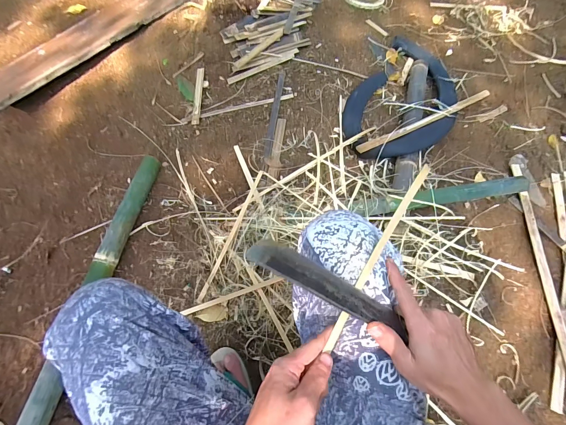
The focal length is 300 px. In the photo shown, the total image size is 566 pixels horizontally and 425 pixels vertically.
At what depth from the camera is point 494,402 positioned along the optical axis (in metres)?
0.313

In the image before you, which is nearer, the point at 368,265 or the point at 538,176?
the point at 368,265

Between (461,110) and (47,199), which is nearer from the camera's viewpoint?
(47,199)

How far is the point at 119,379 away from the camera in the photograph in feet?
1.139

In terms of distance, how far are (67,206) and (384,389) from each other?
0.985m

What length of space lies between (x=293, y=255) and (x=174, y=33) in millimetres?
1281

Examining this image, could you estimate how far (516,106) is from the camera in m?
1.138

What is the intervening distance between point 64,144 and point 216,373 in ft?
3.228

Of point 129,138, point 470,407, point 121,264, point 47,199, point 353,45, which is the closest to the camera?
point 470,407

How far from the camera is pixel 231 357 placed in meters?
0.689

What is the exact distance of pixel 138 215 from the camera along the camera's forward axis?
89.1 cm

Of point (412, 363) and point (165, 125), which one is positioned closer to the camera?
point (412, 363)

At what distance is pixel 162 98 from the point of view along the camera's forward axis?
3.591ft

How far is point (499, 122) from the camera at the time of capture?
1091 mm

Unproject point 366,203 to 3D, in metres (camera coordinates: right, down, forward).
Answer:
(0.234, -0.024, 0.844)

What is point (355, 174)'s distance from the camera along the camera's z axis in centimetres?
92.4

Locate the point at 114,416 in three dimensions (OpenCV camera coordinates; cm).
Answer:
(-19.0, 23.0, 34.2)

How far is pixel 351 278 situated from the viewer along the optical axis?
1.185 ft

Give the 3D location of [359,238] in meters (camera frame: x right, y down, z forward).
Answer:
(0.094, 0.032, 0.371)

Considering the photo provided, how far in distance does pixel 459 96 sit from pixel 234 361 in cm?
120.1

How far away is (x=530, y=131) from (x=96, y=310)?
136.4 cm

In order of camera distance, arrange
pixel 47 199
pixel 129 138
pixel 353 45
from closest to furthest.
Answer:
pixel 47 199 → pixel 129 138 → pixel 353 45

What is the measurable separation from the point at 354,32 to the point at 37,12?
4.888 ft
